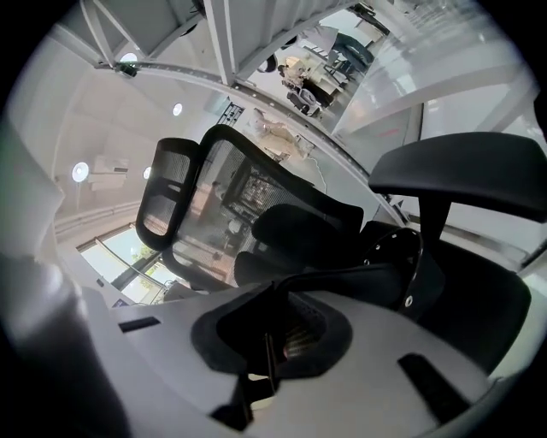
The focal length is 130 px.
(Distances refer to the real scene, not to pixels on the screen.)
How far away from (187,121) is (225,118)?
1.693 meters

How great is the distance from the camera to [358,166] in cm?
39.7

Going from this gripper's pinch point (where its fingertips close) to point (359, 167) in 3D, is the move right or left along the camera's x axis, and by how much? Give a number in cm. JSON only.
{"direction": "right", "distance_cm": 30.6}

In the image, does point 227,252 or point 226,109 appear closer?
point 227,252

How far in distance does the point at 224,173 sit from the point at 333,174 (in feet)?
3.457

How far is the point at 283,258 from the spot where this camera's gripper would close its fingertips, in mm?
289

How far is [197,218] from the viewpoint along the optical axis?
1.302ft

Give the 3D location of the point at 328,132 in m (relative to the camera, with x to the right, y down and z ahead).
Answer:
(0.164, -0.277, 0.342)

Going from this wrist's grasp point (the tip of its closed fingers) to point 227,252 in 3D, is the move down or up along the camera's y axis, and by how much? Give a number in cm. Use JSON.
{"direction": "down", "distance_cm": 5.0}

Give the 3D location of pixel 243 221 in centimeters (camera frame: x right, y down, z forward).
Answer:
(-9.8, 0.1, 38.1)

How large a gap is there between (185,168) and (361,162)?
586 millimetres

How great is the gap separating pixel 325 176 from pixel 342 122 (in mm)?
974

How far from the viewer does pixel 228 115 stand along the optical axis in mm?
4681

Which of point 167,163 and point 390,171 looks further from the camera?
point 167,163

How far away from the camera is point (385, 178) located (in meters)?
0.172

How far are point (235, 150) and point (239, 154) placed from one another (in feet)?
0.060

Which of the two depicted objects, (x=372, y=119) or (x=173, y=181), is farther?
(x=173, y=181)

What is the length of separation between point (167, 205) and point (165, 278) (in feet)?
14.077

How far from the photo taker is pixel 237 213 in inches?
15.00

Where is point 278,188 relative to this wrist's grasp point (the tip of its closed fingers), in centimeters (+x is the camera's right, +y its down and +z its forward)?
(1.3, -14.4, 25.1)

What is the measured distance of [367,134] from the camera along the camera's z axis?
10.94 inches

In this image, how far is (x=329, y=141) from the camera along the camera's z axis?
0.357 metres

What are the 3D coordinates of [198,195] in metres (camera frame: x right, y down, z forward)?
(-0.254, -0.084, 0.386)

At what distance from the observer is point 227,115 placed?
4.675 meters

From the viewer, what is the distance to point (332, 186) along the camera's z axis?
1.039m

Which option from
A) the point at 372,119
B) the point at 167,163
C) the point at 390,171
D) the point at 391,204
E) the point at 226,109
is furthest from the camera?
the point at 226,109

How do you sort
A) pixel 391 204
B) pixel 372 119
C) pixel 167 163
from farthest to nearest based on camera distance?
pixel 391 204
pixel 167 163
pixel 372 119
